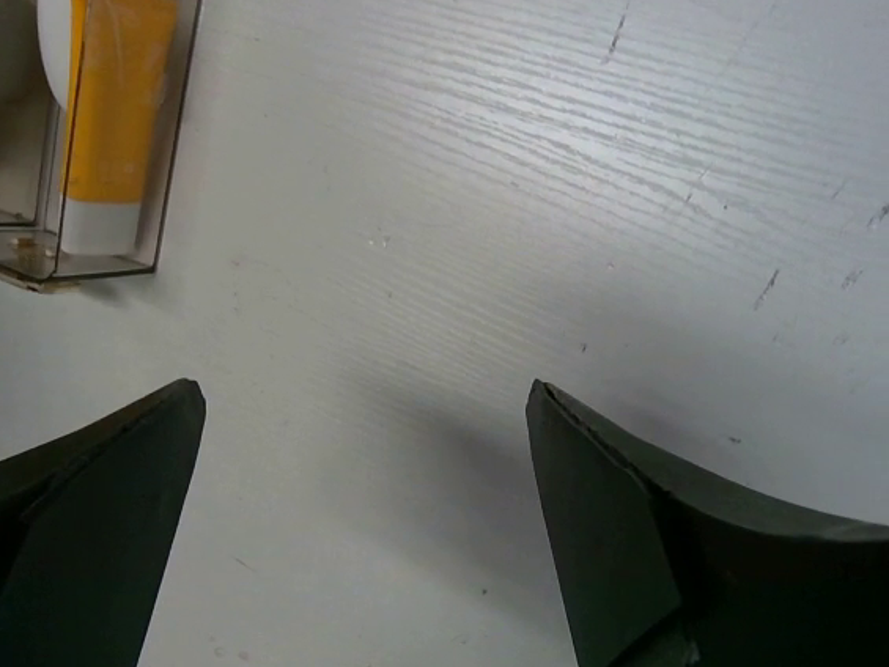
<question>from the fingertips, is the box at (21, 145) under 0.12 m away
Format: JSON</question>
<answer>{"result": false}</answer>
